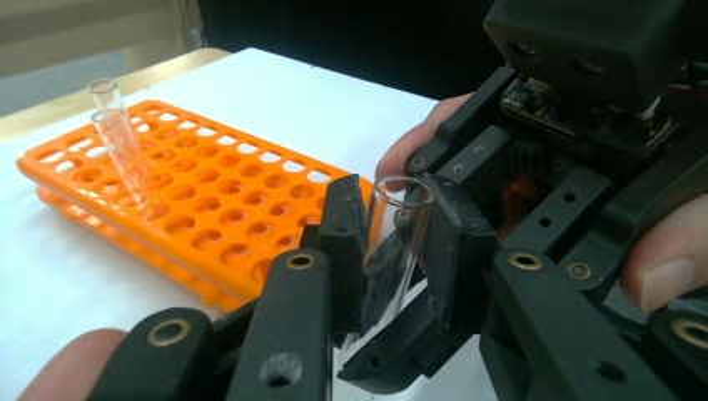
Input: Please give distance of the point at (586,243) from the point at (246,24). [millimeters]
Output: About 1485 mm, straight-line.
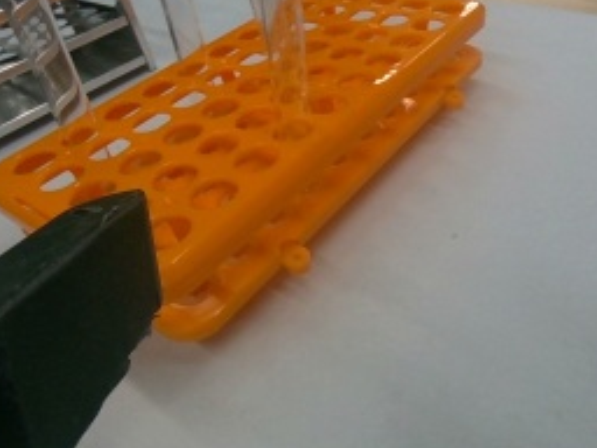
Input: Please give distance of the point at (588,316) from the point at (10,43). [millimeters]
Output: About 368 mm, straight-line.
